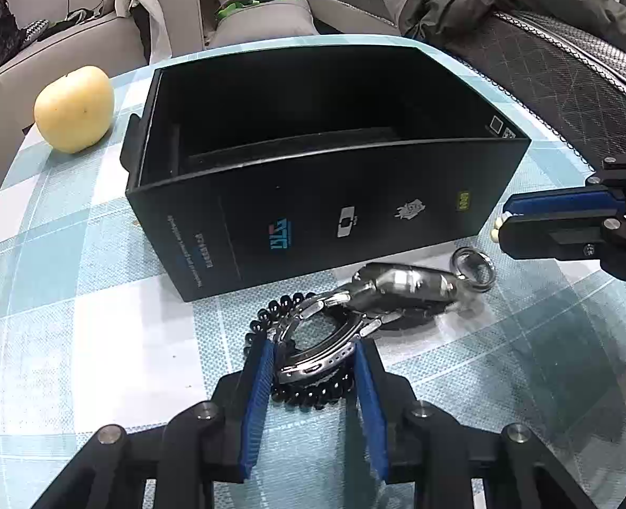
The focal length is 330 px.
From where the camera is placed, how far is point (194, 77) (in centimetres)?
16.6

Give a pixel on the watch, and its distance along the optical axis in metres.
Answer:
(381, 299), 0.123 metres

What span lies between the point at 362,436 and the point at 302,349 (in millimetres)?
45

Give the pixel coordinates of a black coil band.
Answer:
[307, 391]

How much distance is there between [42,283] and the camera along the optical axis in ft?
0.489

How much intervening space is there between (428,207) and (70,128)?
0.263 m

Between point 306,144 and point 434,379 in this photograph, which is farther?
point 306,144

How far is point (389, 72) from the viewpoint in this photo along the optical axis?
0.199 meters

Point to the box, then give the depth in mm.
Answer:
[328, 204], 124 mm

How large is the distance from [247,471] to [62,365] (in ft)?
0.412

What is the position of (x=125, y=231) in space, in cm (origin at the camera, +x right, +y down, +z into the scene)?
(-11.3, -1.5, 17.4)

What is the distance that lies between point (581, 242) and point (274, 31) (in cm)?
138.6

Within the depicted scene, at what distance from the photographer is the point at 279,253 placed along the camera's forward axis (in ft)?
0.458

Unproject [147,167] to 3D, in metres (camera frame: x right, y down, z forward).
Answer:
(-0.062, -0.033, 0.109)

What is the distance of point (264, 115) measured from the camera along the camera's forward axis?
20.3cm

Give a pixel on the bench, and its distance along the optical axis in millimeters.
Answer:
(74, 332), 134 millimeters

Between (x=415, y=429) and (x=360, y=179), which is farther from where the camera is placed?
(x=360, y=179)

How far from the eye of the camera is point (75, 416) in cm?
10.8

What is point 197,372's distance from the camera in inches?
5.07

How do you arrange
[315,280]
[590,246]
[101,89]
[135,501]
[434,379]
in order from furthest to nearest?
[101,89], [315,280], [434,379], [590,246], [135,501]

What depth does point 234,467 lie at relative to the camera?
6.2 cm
